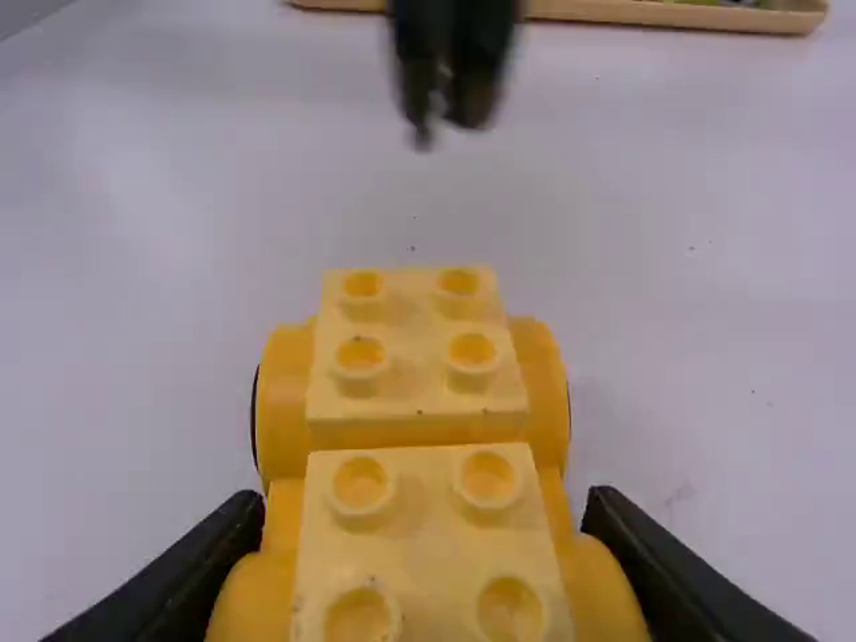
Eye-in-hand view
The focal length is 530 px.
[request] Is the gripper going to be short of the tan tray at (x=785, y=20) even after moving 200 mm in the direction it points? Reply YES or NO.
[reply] YES.
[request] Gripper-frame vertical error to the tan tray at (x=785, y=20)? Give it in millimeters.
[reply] Up: 105 mm.
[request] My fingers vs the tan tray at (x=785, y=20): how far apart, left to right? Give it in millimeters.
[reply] Right: 234 mm.
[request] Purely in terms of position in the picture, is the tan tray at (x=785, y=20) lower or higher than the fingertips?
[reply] Higher.
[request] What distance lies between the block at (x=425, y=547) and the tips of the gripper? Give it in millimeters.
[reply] 34 mm.
